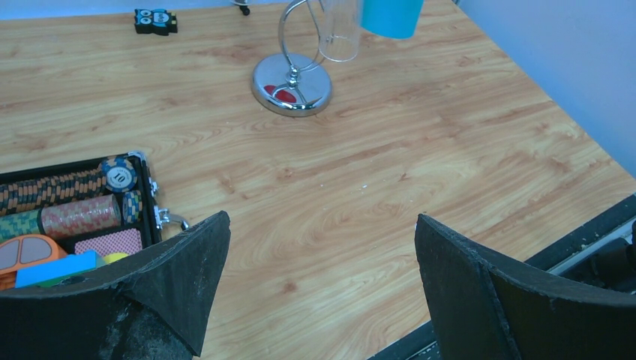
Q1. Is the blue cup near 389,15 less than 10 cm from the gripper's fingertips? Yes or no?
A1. No

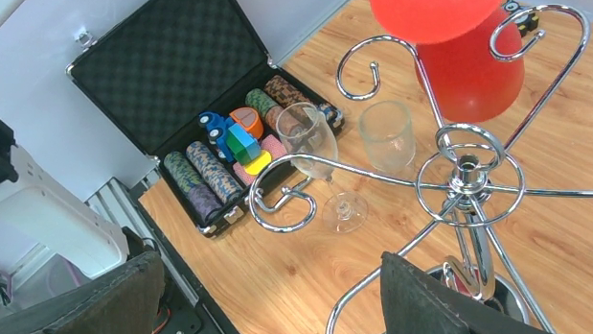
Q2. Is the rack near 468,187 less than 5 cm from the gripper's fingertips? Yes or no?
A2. No

